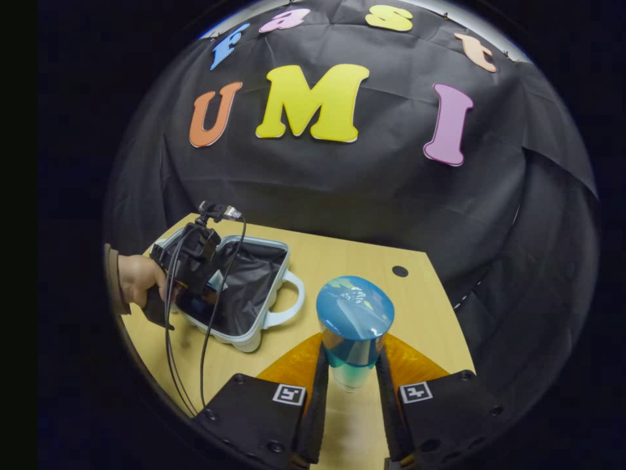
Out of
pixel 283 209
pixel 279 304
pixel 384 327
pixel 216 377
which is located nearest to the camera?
pixel 384 327

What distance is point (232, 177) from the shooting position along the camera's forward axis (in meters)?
0.774

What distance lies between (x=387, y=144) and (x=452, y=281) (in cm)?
76.6

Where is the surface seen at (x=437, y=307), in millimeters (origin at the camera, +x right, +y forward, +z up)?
(354, 504, -233)

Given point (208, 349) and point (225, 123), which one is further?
point (225, 123)

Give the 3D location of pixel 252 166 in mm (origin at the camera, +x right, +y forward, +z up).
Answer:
(-233, 744, 290)

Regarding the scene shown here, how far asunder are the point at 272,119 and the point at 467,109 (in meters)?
0.678

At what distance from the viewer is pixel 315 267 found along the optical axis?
0.653 m

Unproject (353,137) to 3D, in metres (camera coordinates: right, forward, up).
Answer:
(0.119, 0.627, 0.365)

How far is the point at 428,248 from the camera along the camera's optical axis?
0.778 meters

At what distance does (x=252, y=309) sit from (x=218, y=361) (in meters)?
0.165

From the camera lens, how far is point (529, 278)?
0.537m

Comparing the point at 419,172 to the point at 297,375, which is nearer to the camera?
the point at 297,375

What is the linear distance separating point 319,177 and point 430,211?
421 millimetres

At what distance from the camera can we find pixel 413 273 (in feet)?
2.129

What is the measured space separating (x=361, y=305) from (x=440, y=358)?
468 mm

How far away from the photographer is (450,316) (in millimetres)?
469

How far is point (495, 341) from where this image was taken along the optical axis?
2.019 ft

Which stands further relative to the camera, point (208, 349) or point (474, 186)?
point (474, 186)

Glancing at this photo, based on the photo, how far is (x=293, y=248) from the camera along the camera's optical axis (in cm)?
74.7

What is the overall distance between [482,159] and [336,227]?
2.134 feet

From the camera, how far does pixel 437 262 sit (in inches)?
31.70

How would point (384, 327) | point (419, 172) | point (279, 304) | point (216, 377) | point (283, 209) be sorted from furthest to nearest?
point (283, 209), point (419, 172), point (279, 304), point (216, 377), point (384, 327)
